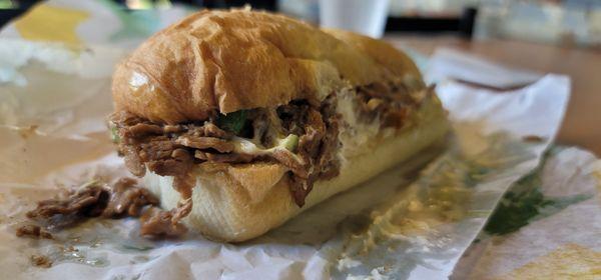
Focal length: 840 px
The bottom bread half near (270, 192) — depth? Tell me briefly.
Around 29.7 cm.
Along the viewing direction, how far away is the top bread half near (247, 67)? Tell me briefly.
Roughly 29.4 cm.
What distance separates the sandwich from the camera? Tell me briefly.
Looks like 29.8 cm.
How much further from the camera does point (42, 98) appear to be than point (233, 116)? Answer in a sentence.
Point (42, 98) sits 7.7 cm further back.
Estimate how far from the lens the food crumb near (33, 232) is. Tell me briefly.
Depth: 28.4 cm.
